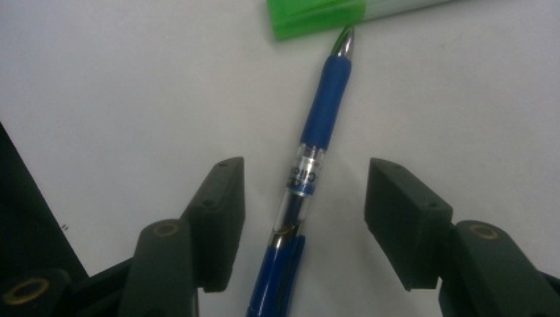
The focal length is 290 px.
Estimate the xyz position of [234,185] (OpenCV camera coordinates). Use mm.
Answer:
(-13, 8, 85)

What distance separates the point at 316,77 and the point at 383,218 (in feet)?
0.233

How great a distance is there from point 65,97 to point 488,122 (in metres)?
0.193

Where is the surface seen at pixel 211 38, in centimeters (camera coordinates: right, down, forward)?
(-3.2, -5.6, 13.4)

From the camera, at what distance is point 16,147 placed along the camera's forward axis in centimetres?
13.6

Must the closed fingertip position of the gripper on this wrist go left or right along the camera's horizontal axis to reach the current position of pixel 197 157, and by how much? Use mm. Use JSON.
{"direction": "left", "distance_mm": 46}

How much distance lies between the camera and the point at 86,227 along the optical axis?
0.130 meters

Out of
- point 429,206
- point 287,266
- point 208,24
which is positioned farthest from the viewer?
point 208,24

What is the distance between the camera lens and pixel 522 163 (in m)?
0.119

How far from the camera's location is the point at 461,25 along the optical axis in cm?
12.6

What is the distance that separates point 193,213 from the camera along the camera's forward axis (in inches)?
2.70

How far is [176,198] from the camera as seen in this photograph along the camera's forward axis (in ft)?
0.422

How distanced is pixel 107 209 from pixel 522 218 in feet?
0.587

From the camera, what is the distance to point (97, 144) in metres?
0.133

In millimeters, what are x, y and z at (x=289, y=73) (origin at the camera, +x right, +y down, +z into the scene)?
(5, -38, 130)

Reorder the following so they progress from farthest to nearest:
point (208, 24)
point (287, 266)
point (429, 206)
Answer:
point (208, 24) → point (287, 266) → point (429, 206)

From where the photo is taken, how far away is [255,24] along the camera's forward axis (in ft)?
0.437

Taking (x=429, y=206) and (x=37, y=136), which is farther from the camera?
(x=37, y=136)

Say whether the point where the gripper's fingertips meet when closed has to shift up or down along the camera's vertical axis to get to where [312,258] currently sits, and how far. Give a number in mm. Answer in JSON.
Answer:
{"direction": "down", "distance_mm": 36}

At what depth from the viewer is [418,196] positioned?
0.238 ft

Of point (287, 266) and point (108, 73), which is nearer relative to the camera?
point (287, 266)

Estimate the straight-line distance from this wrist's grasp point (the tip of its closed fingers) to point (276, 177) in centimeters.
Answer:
1.7

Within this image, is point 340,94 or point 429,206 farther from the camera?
point 340,94

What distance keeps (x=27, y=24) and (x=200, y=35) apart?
89 mm

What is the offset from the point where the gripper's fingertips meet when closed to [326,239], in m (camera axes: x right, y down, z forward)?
(0.011, 0.028, 0.010)

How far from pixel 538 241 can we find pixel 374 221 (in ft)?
0.262

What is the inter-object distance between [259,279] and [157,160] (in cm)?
6.9
